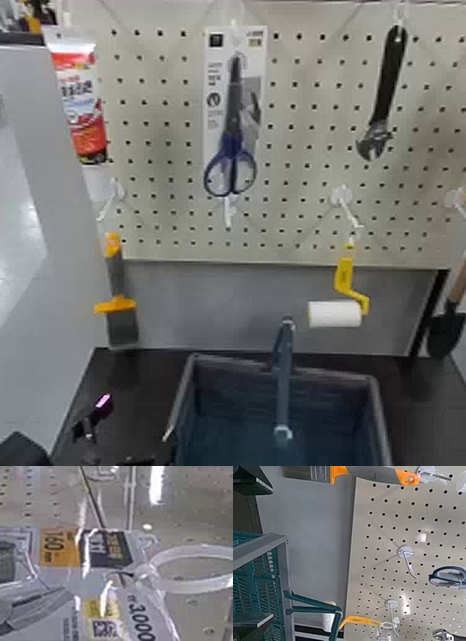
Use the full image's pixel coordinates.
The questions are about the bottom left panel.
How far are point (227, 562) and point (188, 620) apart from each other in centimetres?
8.6

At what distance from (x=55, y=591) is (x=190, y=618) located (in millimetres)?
142

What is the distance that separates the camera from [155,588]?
0.115 meters

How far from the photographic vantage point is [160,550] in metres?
0.306

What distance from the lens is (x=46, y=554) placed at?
0.407ft

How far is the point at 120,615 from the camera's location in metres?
0.104

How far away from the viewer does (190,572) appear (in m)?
0.280

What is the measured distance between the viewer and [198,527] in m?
0.351

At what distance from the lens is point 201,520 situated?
1.204 ft

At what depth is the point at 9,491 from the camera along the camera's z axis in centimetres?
39.8

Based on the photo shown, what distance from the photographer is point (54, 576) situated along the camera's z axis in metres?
0.114

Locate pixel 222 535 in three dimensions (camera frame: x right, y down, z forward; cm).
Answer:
(9.1, -1.4, 34.0)

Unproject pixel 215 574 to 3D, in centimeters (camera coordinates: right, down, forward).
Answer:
(7.2, 1.6, 28.2)

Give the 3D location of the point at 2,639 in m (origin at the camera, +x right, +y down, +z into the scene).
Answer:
(-0.030, 0.023, 0.090)

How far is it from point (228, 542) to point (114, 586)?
237mm

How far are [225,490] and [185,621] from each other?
260 mm
